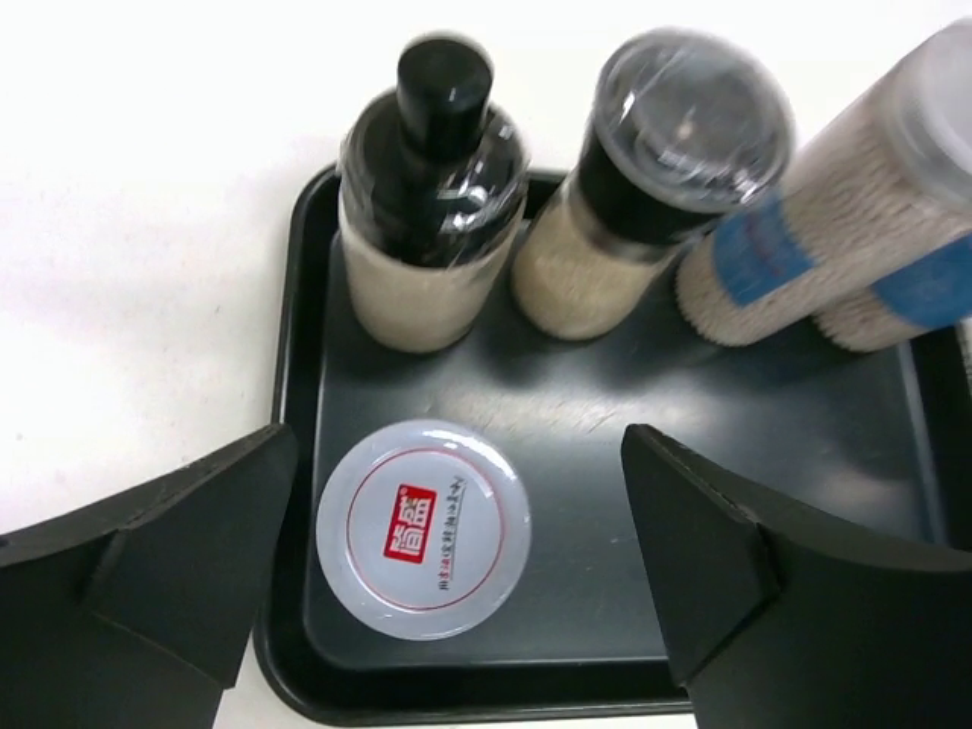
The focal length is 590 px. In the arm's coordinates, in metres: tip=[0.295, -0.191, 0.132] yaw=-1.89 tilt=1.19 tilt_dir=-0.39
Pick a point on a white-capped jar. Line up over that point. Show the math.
White-capped jar: at (422, 529)
Going straight down, the gripper lands at: (442, 456)
Gap right in the picture ≈ -0.005 m
Gap up in the picture ≈ -0.021 m
Picture right, in the arm's axes = (cos(yaw), sin(yaw)) = (cos(-1.89), sin(-1.89)) = (-0.314, -0.949)
Picture up, in the arm's axes = (-sin(yaw), cos(yaw)) = (0.949, -0.314)
Move = gap right × picture right + gap up × picture up = -0.005 × (-0.314, -0.949) + (-0.021) × (0.949, -0.314) = (-0.018, 0.011) m
New position = tip + move = (0.295, -0.191) + (-0.018, 0.011) = (0.277, -0.180) m
Length of the move = √((-0.018)² + 0.011²) = 0.021 m
Lined up to begin with (within 0.02 m)? 0.021 ≥ 0.02, so no
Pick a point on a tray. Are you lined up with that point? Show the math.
Tray: at (608, 457)
Going straight down, the gripper lands at: (442, 456)
Gap right in the picture ≈ 0.090 m
Gap up in the picture ≈ 0.016 m
Picture right, in the arm's axes = (cos(yaw), sin(yaw)) = (cos(-1.89), sin(-1.89)) = (-0.314, -0.949)
Picture up, in the arm's axes = (-sin(yaw), cos(yaw)) = (0.949, -0.314)
Move = gap right × picture right + gap up × picture up = 0.090 × (-0.314, -0.949) + 0.016 × (0.949, -0.314) = (-0.013, -0.090) m
New position = tip + move = (0.295, -0.191) + (-0.013, -0.090) = (0.282, -0.281) m
Length of the move = √((-0.013)² + (-0.090)²) = 0.091 m
Lined up (within 0.02 m)? 0.091 ≥ 0.02, so no
